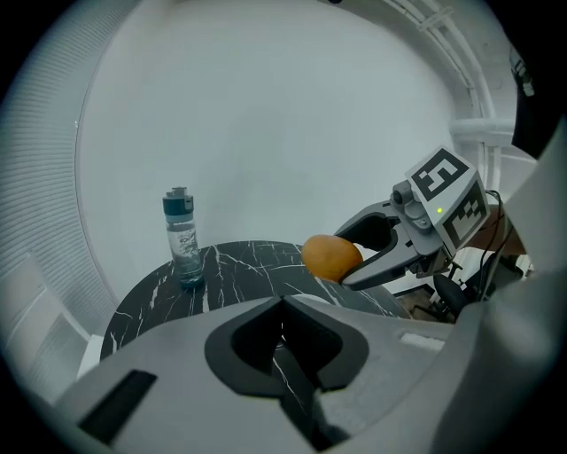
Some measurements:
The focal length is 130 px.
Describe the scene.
A second gripper with black-and-white square markers holds a round orange object over a dark, white-veined table. A clear bottle with a dark blue-green lid stands on the left side of the table. Behind it is a plain pale wall, with cables and other equipment on the right.
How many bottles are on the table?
There is one bottle on the table.
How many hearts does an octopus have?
An octopus has three hearts.
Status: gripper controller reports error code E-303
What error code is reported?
E-303
Which is the far one, the food at pixel [330, 258] or the bottle at pixel [181, 234]?
the bottle
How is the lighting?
Fairly dim and cool-toned
